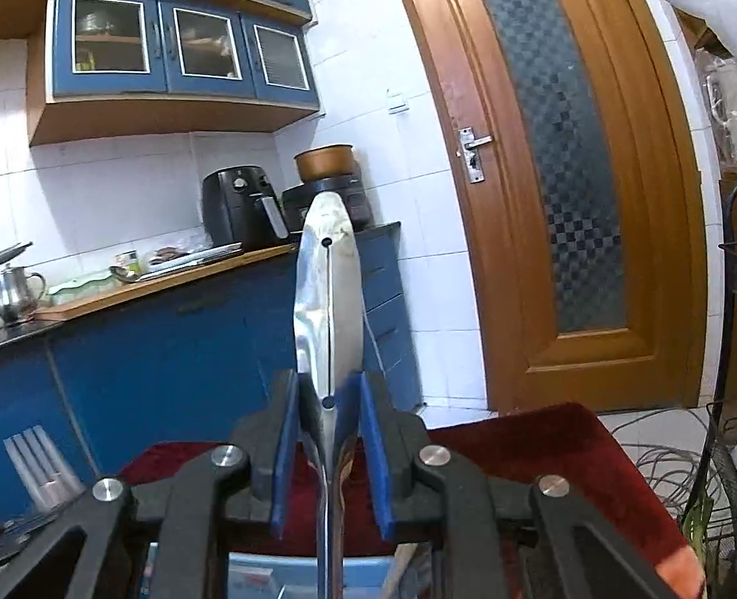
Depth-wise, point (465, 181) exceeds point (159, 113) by 22.3 cm.
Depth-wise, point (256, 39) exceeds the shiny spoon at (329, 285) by 107.7 cm.
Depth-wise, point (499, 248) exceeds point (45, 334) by 72.1 cm.
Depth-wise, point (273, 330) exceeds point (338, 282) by 85.8 cm.
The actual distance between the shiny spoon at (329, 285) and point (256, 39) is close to 149.2 cm.
